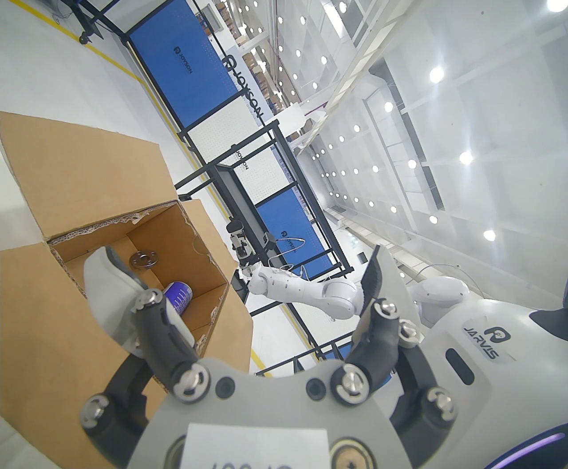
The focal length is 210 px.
Q1. Compute the depth of the surface at column 365, row 211 in camera coordinates.
A1. 682cm

Q2. Can you tell me whether the surface at column 244, row 49 or the surface at column 439, row 363 is closer to the camera?
A2. the surface at column 439, row 363

Q3. Is the surface at column 495, row 208 in excess of 870cm from the lens? Write 1 for yes and 0 for no.
A3. 0

Q4. How far away does the surface at column 395, row 129 sit from the point where this was shot?
A4. 488cm

Q5. What's the front-to-back distance from the surface at column 281, row 181 to the surface at column 482, row 188, relative to the camera?
A5. 93cm

Q6. What is the distance between the surface at column 244, row 49 and the surface at column 439, row 363, measured point to point?
A6. 660cm

Q7. what is distance between the surface at column 482, row 188 and the surface at column 365, row 211
A7. 307cm

